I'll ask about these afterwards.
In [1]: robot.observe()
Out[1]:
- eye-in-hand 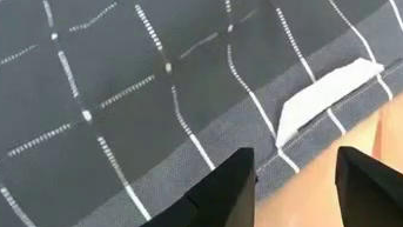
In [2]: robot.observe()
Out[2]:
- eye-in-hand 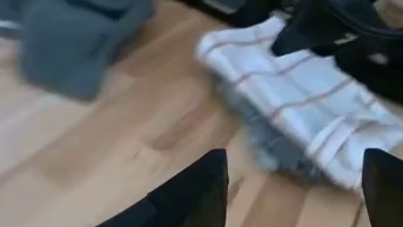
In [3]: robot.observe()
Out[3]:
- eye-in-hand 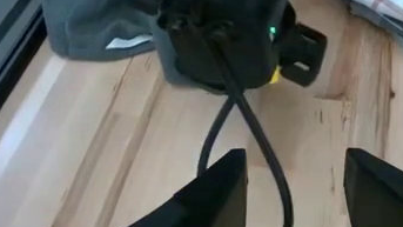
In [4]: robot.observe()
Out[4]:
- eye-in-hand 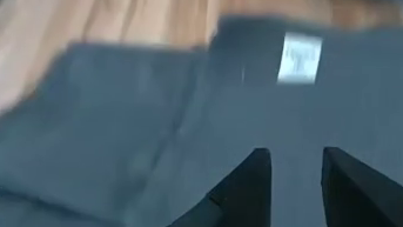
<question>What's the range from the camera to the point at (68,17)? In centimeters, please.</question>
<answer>46.9</answer>
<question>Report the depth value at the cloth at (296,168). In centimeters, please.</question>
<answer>23.7</answer>
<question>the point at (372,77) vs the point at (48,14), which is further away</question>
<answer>point at (48,14)</answer>
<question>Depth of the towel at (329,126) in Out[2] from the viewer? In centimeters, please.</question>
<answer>36.7</answer>
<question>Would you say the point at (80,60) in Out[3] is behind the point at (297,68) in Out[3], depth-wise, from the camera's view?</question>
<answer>Yes</answer>
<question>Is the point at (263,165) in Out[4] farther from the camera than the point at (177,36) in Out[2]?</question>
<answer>No</answer>
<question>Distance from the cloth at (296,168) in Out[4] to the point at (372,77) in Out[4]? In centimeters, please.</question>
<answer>9.2</answer>
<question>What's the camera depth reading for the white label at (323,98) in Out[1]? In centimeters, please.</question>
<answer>18.3</answer>
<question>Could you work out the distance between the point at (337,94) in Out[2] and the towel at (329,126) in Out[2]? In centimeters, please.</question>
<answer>7.4</answer>
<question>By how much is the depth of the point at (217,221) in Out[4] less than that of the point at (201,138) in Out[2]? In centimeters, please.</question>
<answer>34.2</answer>
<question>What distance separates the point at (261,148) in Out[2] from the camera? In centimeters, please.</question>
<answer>40.9</answer>
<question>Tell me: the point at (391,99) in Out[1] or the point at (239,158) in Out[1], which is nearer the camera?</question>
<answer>point at (239,158) in Out[1]</answer>
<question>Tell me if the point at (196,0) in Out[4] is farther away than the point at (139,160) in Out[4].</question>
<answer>Yes</answer>
